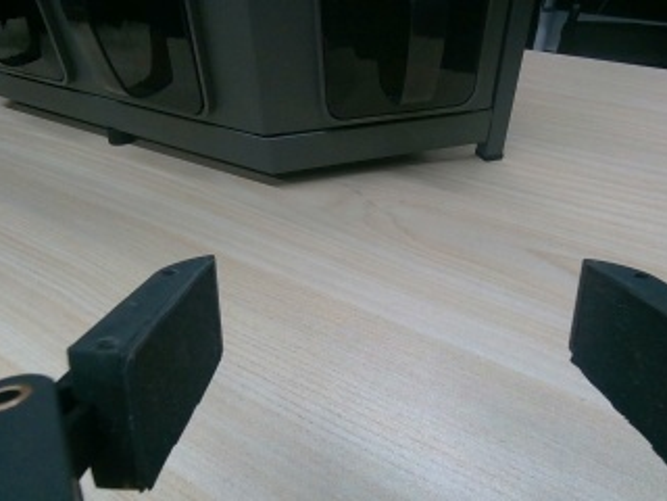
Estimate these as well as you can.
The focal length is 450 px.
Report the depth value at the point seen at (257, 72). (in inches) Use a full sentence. From the lens, the point seen at (257, 72) is about 5.9 inches away.
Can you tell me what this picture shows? Two dark gripper fingers reach over a light wood-grain surface, with a dark, angular object with glossy black panels standing behind them.
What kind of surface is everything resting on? A light wood-grain tabletop
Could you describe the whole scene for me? A pale wood-grain surface fills most of the view, and the area between the two dark gripper fingers is empty. Toward the back stands a dark grey or black angular object with shiny, rounded-corner panels and small feet. Only its lower part is visible, and the background at the top right is dark.
